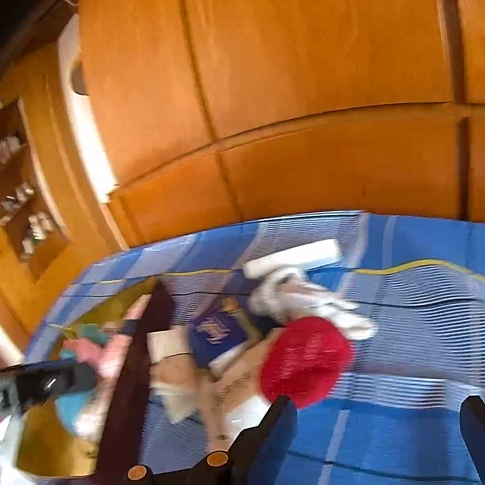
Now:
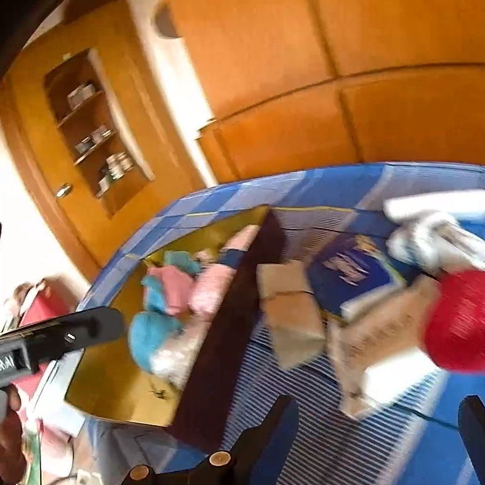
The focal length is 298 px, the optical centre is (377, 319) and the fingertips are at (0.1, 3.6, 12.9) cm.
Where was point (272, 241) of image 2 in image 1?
[161, 308]
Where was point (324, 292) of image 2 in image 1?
[199, 352]
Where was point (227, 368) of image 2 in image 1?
[133, 426]
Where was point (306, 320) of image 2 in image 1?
[186, 379]
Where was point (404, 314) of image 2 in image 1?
[255, 364]
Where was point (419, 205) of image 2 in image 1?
[271, 263]
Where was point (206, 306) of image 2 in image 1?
[111, 374]
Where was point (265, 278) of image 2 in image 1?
[154, 344]
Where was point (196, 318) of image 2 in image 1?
[104, 384]
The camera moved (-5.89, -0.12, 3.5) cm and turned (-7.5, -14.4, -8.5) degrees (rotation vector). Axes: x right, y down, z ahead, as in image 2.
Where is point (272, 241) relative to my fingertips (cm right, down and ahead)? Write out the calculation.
Same point in image 1: (161, 308)
Lens distortion: too large to triangulate
Depth by eye ≈ 30.6 cm
Right of the camera ≈ -11.5 cm
Down from the camera ≈ -8.6 cm
From the fingertips = (right, down, depth) − fingertips = (-11.5, -8.6, 30.6) − (0.1, 3.6, 12.9) = (-11.6, -12.2, 17.7) cm
Between the fingers? no
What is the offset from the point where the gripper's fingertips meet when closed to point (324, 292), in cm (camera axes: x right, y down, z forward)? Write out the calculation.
Same point in image 1: (199, 352)
Lens distortion: too large to triangulate
Depth by eye ≈ 23.9 cm
Right of the camera = (x − centre x) × depth ÷ focal length = (324 − 377) × 23.9 ÷ 298 = -4.3 cm
Down from the camera = (y − centre y) × depth ÷ focal length = (292 − 319) × 23.9 ÷ 298 = -2.2 cm
From the fingertips = (right, down, depth) − fingertips = (-4.3, -2.2, 23.9) − (0.1, 3.6, 12.9) = (-4.4, -5.8, 11.0) cm
Between the fingers? no
